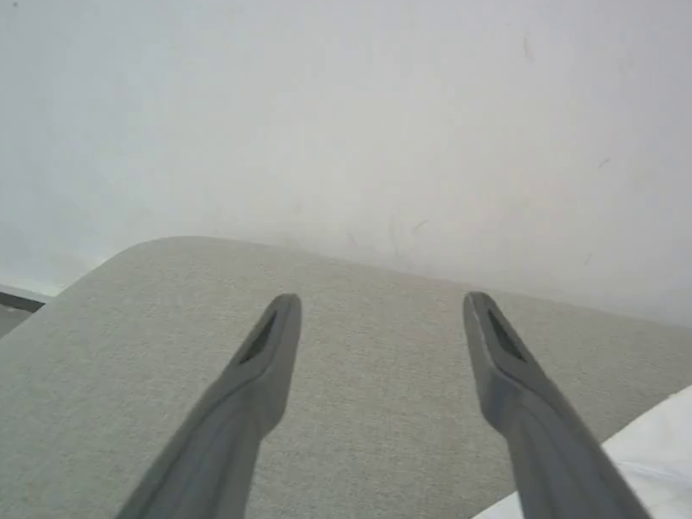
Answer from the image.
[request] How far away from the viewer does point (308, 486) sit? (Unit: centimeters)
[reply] It's 25.0 centimeters away.
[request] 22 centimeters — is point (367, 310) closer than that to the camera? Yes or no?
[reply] No
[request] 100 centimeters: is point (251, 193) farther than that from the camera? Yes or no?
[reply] No
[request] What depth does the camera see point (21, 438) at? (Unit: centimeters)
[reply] Its depth is about 28.5 centimeters.
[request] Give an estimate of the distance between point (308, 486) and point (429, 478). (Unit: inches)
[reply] Looks like 2.8 inches.
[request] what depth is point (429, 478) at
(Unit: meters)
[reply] That's 0.252 meters.
